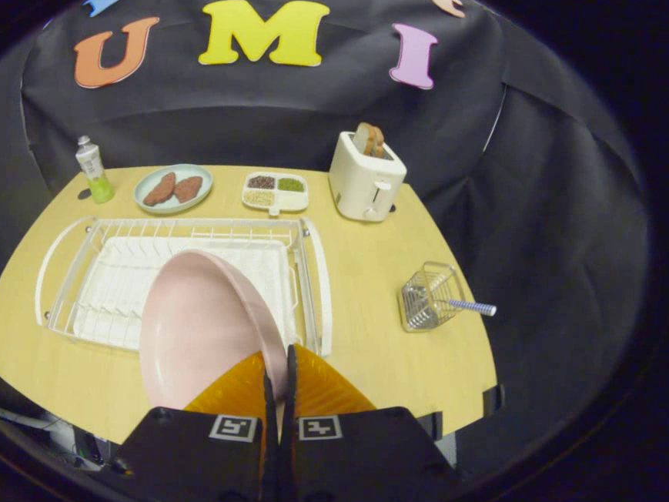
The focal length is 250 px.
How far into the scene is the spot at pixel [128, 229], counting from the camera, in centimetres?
38.3 centimetres
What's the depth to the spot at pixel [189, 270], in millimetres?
192 millimetres
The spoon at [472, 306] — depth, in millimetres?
319 millimetres
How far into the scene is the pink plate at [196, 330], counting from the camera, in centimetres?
18.6 centimetres
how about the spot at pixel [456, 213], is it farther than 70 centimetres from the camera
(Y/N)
Y
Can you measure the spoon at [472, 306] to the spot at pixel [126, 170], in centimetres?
98.3 centimetres
